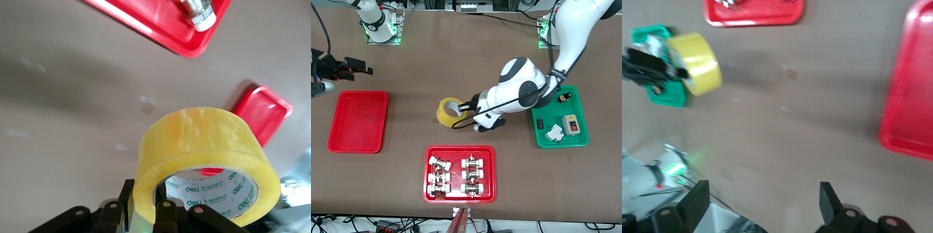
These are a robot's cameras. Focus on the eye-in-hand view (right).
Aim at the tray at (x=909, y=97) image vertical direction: up
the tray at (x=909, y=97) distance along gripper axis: 27 cm
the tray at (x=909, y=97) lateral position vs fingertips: right by 31 cm
